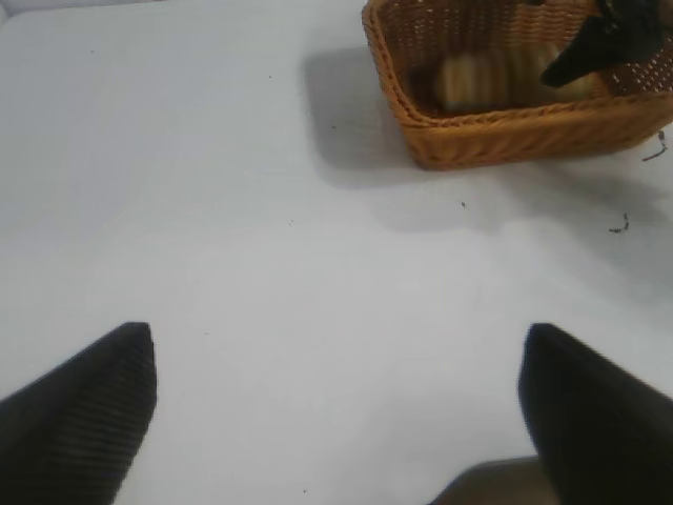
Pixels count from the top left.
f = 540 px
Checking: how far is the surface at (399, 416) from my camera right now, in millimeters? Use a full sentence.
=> The surface at (399, 416) lies at roughly 331 millimeters from the camera.
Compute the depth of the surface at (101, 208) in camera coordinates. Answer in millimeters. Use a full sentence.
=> The z-distance from the camera to the surface at (101, 208) is 431 millimeters.
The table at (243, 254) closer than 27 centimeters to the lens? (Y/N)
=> N
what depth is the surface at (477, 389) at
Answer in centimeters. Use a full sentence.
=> The z-distance from the camera to the surface at (477, 389) is 34.0 centimeters.
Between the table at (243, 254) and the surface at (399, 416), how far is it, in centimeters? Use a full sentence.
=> The table at (243, 254) lies at a distance from the surface at (399, 416) of about 16.2 centimeters.
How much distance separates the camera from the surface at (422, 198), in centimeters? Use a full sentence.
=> The z-distance from the camera to the surface at (422, 198) is 43.1 centimeters.
